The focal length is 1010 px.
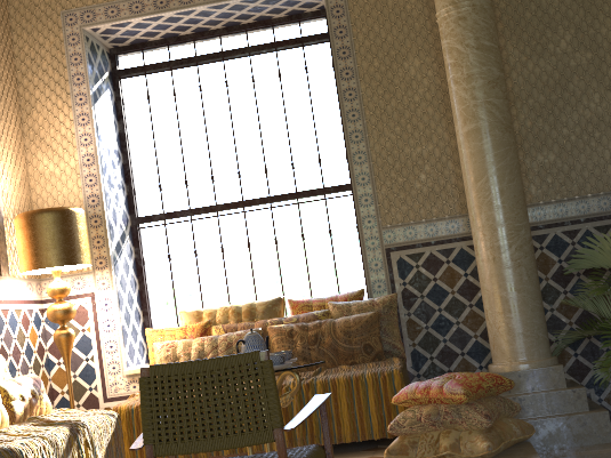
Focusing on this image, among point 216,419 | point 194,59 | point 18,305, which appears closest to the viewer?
point 216,419

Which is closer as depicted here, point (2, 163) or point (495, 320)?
point (495, 320)

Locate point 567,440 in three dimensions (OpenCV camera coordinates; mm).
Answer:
(2395, 1936, 9341)

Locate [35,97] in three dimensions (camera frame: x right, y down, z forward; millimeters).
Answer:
(-3110, -1515, 11589)

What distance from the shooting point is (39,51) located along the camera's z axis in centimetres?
1161

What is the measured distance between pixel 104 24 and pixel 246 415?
26.1ft

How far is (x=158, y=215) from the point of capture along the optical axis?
12290 mm

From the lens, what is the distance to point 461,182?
10891 millimetres

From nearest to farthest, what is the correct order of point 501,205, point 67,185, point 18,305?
1. point 501,205
2. point 18,305
3. point 67,185

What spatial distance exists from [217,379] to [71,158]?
7418 mm

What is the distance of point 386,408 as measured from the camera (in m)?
9.52

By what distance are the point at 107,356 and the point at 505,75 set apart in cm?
535

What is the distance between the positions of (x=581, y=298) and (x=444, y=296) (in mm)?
1485

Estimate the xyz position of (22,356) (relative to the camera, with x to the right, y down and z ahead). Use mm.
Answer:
(-2988, 1348, 10623)

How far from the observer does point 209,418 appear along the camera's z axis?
462cm

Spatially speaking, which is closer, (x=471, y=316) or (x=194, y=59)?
(x=471, y=316)

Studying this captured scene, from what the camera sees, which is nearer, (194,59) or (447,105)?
(447,105)

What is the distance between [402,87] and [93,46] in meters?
3.71

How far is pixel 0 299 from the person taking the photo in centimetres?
1029

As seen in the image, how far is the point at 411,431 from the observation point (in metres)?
8.54

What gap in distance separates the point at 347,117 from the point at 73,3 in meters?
3.47

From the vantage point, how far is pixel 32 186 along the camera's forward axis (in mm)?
11518

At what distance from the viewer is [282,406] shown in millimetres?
7625
